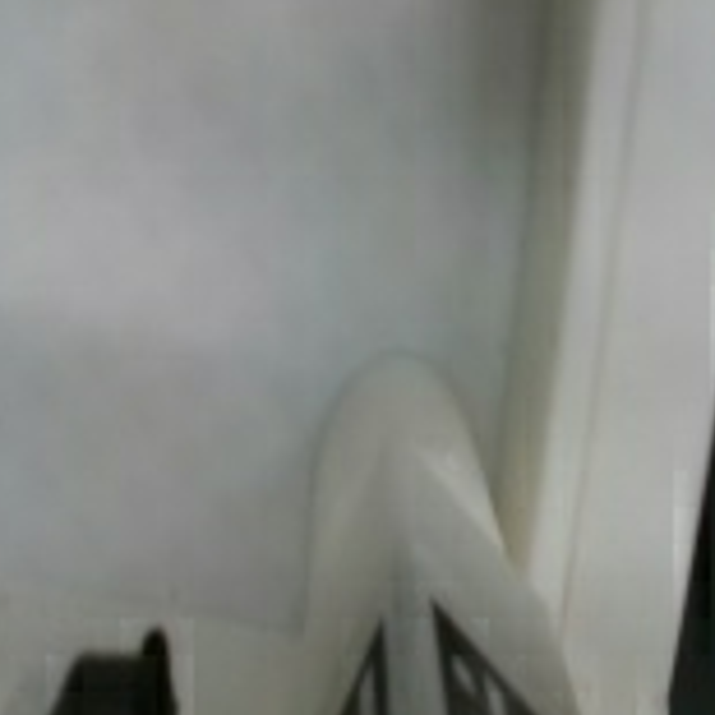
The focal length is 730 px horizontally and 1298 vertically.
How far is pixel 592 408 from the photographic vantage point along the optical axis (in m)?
0.113

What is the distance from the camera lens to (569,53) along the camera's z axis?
0.419ft

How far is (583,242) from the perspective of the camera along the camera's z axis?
112 millimetres

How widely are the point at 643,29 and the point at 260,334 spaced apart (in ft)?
0.238

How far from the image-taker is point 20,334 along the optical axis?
0.135 meters

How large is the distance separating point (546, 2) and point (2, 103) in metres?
0.093

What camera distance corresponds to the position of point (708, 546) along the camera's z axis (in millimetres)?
148

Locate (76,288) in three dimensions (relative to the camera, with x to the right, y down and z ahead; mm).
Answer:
(-49, -7, 134)

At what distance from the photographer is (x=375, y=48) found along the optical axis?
127mm

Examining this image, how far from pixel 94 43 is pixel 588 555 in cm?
9.5

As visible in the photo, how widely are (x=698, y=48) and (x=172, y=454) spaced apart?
0.099 meters

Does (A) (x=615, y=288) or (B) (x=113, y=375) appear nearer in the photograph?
(A) (x=615, y=288)

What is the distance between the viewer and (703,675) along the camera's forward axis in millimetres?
153

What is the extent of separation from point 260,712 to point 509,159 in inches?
2.78

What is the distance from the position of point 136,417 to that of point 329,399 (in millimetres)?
35

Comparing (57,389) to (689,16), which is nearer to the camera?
(689,16)

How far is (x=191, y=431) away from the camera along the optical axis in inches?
5.49

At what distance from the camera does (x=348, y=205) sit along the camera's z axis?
13.2cm

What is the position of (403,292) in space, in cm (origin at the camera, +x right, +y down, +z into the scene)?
(0.9, -0.7, 13.6)

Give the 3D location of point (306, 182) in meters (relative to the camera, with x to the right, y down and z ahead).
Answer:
(-0.009, -0.018, 0.131)

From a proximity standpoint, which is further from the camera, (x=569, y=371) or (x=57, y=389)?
(x=57, y=389)
